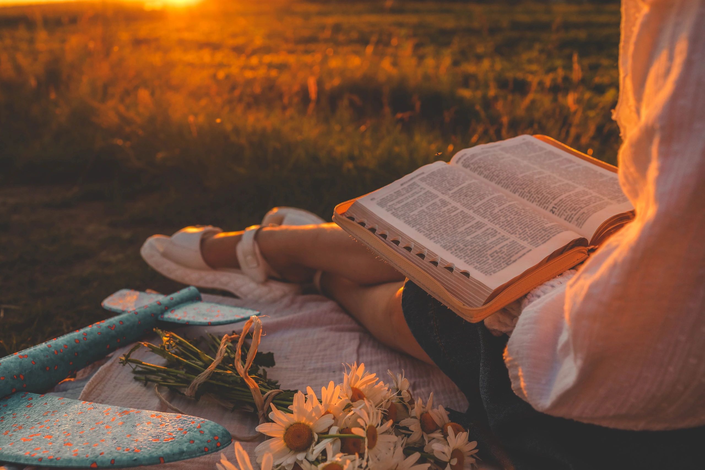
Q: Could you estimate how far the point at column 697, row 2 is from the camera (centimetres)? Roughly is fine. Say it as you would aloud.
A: Thirty-six centimetres.
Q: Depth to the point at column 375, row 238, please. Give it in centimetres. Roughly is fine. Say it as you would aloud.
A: Fifty-eight centimetres.
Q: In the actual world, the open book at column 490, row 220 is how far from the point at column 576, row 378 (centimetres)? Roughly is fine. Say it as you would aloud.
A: Twenty centimetres.
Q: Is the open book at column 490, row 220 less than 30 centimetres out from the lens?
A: No.
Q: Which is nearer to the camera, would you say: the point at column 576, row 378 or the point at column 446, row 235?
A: The point at column 576, row 378.
